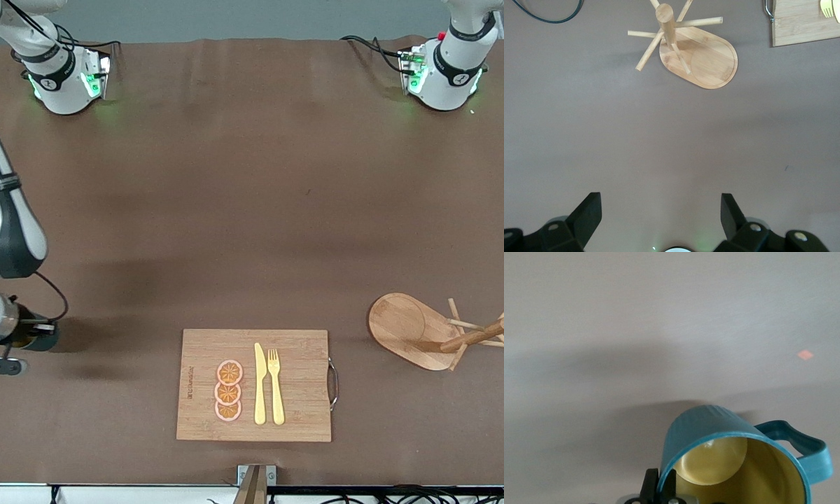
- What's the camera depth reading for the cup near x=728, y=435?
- 12.7 cm
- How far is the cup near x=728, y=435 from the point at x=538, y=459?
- 23.5 cm
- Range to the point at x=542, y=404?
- 26.4 cm
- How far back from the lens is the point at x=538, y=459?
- 27.2 cm
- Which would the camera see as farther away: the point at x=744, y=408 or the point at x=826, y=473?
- the point at x=744, y=408
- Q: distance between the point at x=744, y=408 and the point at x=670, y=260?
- 16.2 cm
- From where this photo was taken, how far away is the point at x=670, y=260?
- 24.3 cm
